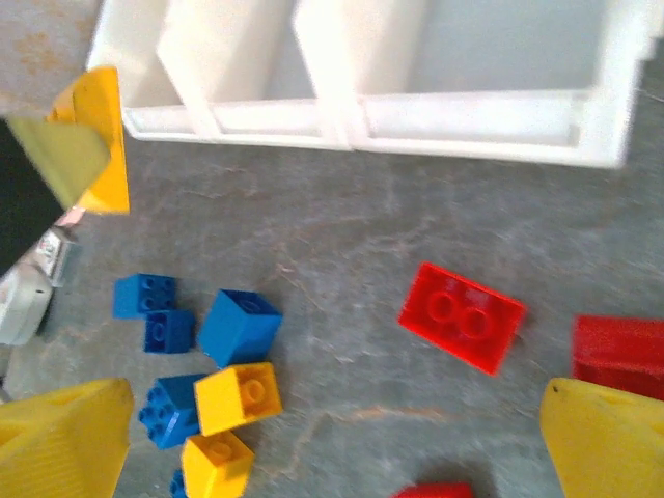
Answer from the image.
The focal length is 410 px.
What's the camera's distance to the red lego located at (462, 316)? approx. 17cm
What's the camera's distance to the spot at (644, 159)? approx. 16cm
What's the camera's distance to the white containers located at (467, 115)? approx. 17cm
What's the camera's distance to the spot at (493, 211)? approx. 19cm
